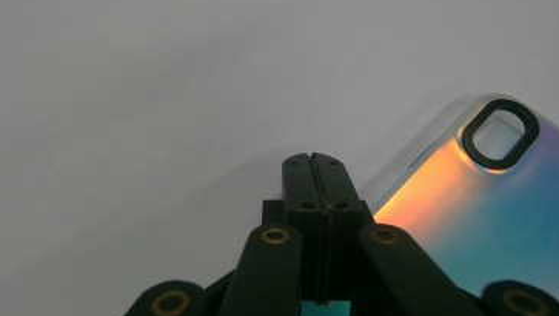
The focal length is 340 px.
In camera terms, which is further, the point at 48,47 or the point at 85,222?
the point at 48,47

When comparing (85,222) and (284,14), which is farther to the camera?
(284,14)

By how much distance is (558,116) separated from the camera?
132 millimetres

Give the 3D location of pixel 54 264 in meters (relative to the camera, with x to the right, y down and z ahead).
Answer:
(-0.068, 0.032, 0.100)

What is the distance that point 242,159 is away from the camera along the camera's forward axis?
0.118 metres

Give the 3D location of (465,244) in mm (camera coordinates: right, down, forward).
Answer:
(55, 25, 97)

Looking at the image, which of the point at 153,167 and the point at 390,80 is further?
the point at 390,80

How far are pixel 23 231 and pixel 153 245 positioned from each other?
41mm

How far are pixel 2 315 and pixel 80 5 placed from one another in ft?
0.400

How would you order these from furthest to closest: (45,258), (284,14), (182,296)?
(284,14)
(45,258)
(182,296)

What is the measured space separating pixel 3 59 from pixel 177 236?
0.102m

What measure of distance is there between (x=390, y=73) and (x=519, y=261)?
8.0 centimetres

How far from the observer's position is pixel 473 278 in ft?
0.305

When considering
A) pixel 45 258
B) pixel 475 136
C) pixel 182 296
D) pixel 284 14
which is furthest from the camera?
pixel 284 14

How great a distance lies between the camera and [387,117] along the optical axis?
12.8cm

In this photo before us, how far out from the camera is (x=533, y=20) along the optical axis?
0.154 meters

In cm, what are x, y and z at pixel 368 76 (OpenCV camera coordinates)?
(3.6, -3.3, 13.6)

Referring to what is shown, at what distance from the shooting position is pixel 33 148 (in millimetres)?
115

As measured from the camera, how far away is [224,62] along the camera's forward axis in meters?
0.135

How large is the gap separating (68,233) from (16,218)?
0.060ft

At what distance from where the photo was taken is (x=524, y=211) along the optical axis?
116mm

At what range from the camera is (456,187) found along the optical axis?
0.118 metres

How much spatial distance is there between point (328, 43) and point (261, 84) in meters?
0.036
